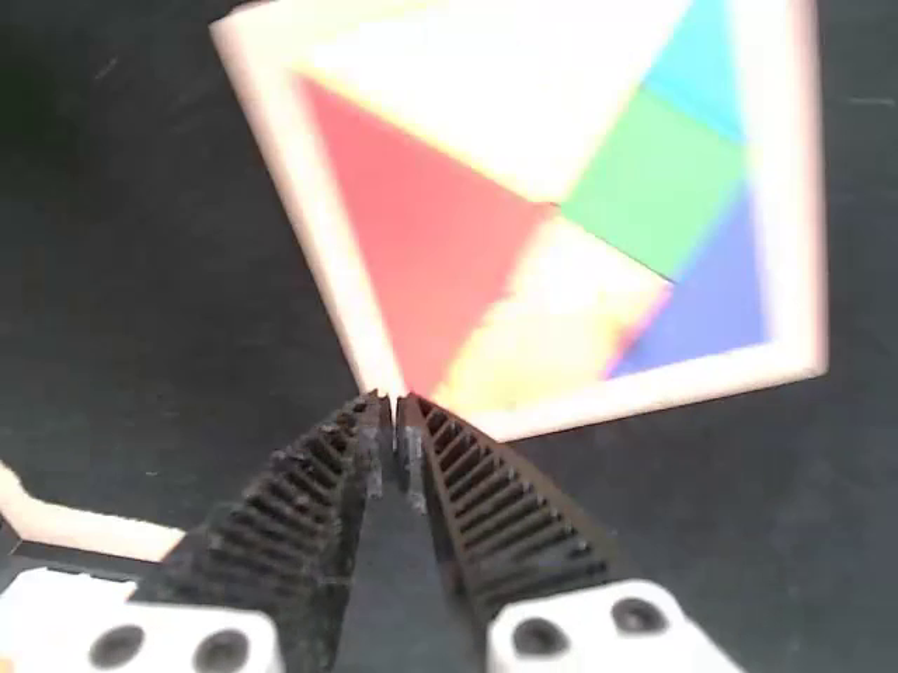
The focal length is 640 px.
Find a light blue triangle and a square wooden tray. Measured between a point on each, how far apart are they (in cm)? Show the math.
Light blue triangle: pixel (702, 77), depth ≈ 15.3 cm
Square wooden tray: pixel (288, 184), depth ≈ 16.2 cm
Offset across the image ≈ 10.4 cm
Depth offset = 16.2 - 15.3 = 0.9 cm
Total distance = √(offset across the image² + depth offset²) = √(10.4² + 0.9²) = 10.4 cm
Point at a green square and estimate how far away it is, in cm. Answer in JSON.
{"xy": [653, 174], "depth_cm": 16.2}
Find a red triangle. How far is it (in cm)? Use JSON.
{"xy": [409, 268], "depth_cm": 17.2}
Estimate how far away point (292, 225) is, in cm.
16.6
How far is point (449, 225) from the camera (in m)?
0.17
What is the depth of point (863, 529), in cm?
21.3
